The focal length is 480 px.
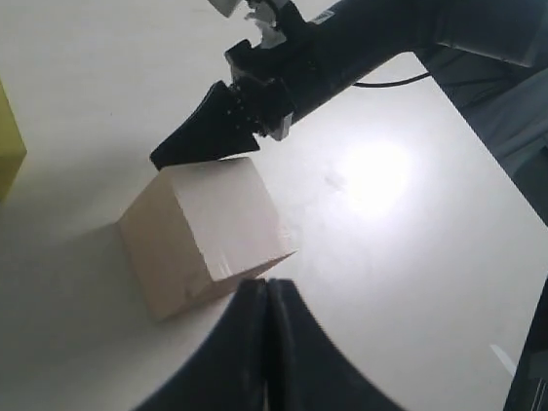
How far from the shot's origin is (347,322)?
0.46 metres

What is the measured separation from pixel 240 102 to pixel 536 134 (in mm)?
2212

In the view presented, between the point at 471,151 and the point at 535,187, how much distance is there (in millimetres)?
2451

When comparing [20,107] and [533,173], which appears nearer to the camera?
[20,107]

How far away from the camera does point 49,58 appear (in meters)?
0.39

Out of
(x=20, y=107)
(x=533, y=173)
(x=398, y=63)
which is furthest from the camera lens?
(x=533, y=173)

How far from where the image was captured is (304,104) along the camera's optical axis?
13.16 inches

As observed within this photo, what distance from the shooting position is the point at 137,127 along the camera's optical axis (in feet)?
1.36

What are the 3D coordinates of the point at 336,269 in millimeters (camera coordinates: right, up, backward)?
(63, -63, -482)

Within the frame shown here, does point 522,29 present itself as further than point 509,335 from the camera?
No

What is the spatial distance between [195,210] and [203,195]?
0.01 meters

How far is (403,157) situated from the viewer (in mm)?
678

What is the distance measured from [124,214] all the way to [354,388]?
0.30 m

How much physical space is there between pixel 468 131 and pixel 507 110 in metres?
1.53

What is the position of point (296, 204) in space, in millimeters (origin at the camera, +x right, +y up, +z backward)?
(24, 2, -493)

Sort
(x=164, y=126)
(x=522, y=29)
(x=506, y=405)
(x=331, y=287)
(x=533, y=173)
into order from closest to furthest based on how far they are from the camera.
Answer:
1. (x=522, y=29)
2. (x=164, y=126)
3. (x=331, y=287)
4. (x=506, y=405)
5. (x=533, y=173)

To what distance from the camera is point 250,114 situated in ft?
1.10

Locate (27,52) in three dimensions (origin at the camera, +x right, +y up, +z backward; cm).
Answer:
(-19.8, 12.4, -38.2)

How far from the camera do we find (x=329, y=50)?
12.72 inches

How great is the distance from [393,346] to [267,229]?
22.5cm

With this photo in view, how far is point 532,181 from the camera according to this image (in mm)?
2956

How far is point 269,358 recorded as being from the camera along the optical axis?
101 millimetres

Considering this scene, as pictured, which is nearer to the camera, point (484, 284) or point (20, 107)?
point (20, 107)
